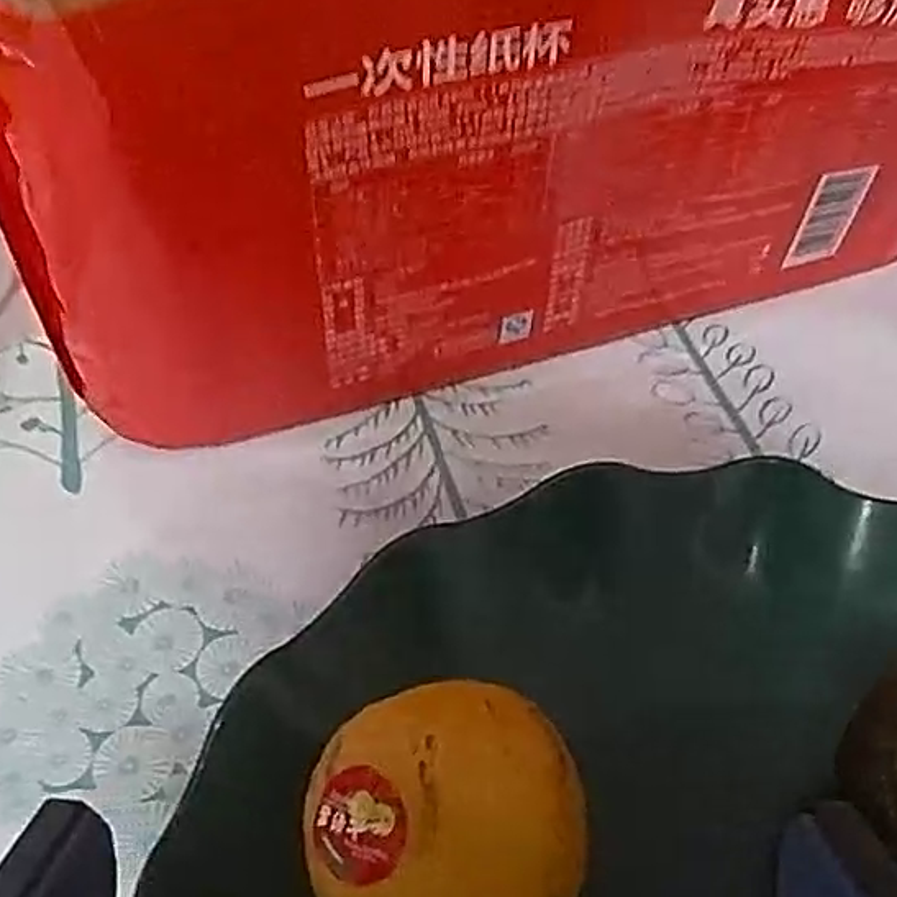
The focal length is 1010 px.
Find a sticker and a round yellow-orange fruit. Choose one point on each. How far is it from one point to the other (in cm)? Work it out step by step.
Sticker: at (363, 814), depth ≈ 16.2 cm
Round yellow-orange fruit: at (445, 805), depth ≈ 15.8 cm
Offset in the image plane ≈ 1.4 cm
Depth offset = 16.2 - 15.8 = 0.4 cm
Straight-line distance = √(offset in the image plane² + depth offset²) = √(1.4² + 0.4²) = 1.5 cm
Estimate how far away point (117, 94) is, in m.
0.160
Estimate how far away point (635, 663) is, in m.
0.221
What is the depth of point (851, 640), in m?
0.221
